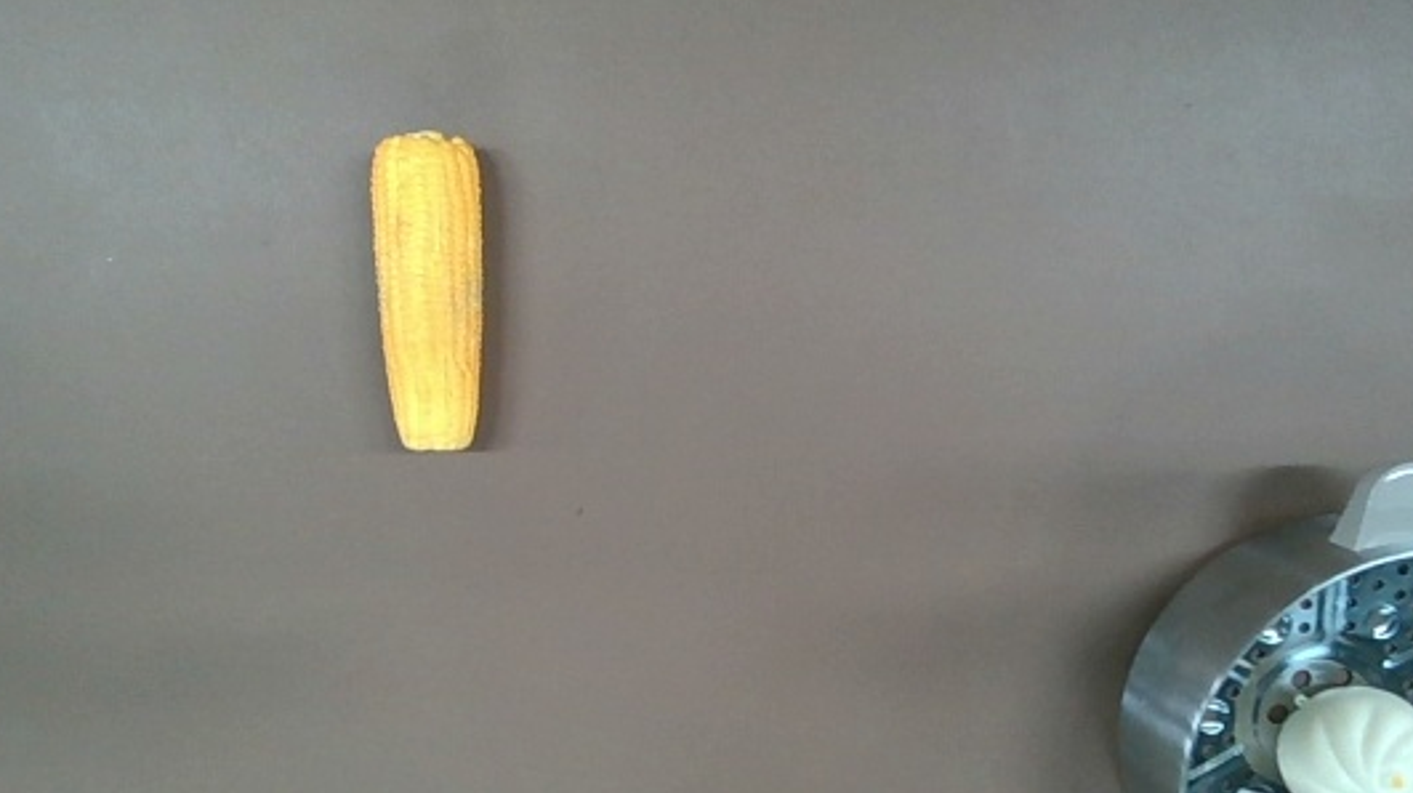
| the corn at column 424, row 171 width across | 4.8 cm |
| length of the corn at column 424, row 171 | 15.2 cm |
| measured depth of the corn at column 424, row 171 | 48.3 cm |
